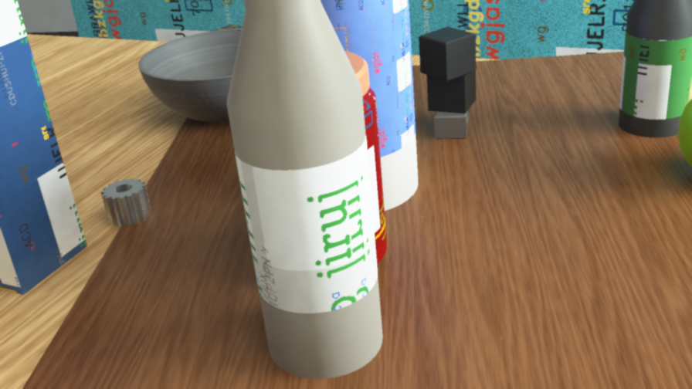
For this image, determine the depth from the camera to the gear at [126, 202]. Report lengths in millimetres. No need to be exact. 538
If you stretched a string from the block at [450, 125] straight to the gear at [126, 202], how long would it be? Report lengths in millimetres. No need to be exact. 252
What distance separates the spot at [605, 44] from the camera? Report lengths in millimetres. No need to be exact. 1068
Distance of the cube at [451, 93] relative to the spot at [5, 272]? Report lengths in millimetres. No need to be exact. 341
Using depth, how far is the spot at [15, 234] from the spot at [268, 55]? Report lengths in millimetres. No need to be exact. 235
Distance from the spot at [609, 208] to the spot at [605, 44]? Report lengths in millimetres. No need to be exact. 626
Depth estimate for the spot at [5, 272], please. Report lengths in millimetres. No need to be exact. 476
